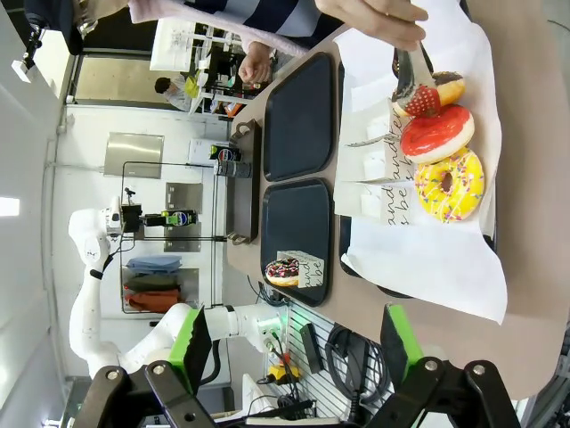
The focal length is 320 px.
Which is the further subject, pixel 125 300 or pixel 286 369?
pixel 125 300

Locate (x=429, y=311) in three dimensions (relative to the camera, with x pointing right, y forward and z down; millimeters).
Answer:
(195, 394, 123)

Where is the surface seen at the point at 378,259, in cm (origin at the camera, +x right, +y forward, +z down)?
(13.9, 46.4, 5.7)

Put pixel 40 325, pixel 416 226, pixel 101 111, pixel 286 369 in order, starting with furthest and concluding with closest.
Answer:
pixel 101 111, pixel 40 325, pixel 286 369, pixel 416 226

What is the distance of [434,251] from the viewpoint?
381 millimetres

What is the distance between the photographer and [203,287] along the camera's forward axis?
4008 millimetres

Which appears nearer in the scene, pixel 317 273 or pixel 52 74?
pixel 317 273

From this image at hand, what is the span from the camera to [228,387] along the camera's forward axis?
3893 millimetres

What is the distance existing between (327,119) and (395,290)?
37.5cm

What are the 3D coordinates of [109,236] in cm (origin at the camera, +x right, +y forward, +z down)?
(-53.9, 88.4, 5.0)

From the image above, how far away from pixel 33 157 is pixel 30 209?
572 millimetres

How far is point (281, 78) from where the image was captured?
2.773 feet

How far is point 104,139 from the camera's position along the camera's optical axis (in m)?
3.608

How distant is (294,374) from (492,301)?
86.8 centimetres

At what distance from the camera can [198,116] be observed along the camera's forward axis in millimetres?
4077

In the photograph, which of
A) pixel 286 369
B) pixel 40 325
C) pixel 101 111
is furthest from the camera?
pixel 101 111

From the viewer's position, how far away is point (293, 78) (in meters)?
0.769

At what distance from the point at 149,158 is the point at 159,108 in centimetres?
69.1

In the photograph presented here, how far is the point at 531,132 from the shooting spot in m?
0.268

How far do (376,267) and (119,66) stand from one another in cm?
450.1

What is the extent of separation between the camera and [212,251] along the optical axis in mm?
4074

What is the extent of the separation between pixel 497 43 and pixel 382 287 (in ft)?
1.235

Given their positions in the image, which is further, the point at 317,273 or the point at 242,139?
the point at 242,139
